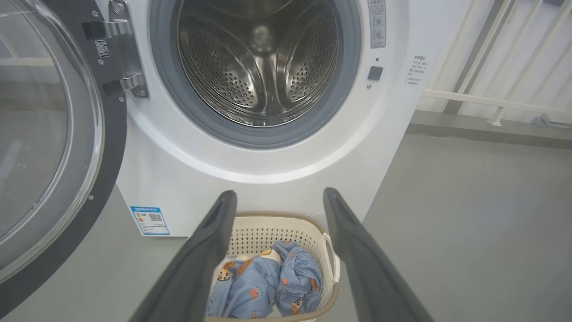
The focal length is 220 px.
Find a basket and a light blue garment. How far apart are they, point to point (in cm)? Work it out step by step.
Basket: pixel (261, 228), depth ≈ 53.1 cm
Light blue garment: pixel (298, 294), depth ≈ 43.3 cm
Offset across the image ≈ 13.0 cm
Depth offset = 53.1 - 43.3 = 9.8 cm
Total distance = √(offset across the image² + depth offset²) = √(13.0² + 9.8²) = 16.3 cm
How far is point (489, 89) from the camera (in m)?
1.207
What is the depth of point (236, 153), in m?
0.450
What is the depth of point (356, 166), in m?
0.472
